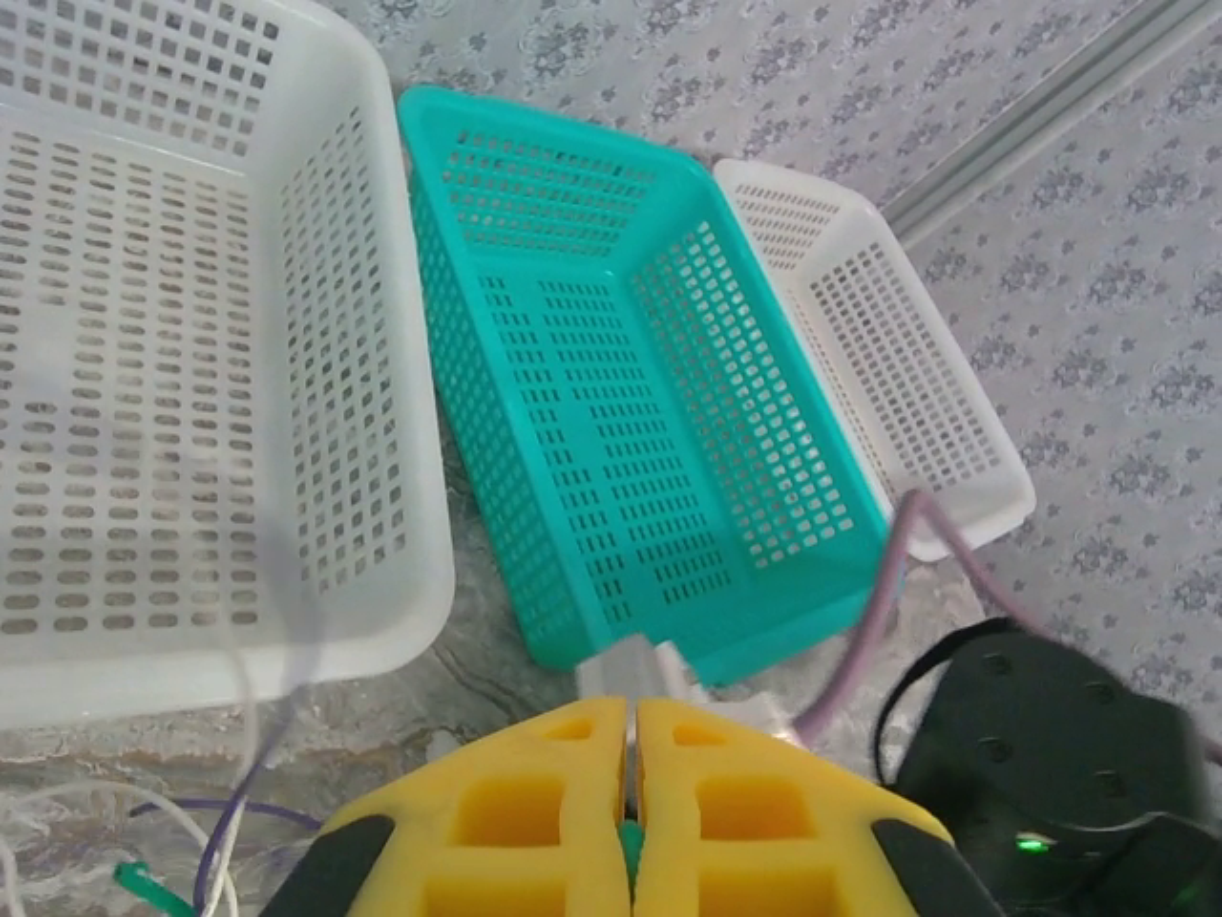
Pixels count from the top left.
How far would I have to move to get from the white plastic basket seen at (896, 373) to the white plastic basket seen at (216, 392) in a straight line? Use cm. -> 59.9 cm
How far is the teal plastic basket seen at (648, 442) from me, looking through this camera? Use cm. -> 54.3 cm
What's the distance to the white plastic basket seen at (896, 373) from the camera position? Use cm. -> 73.5 cm
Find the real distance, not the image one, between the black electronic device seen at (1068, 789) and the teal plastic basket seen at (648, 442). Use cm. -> 38.4 cm
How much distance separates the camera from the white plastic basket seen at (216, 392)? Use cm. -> 36.8 cm
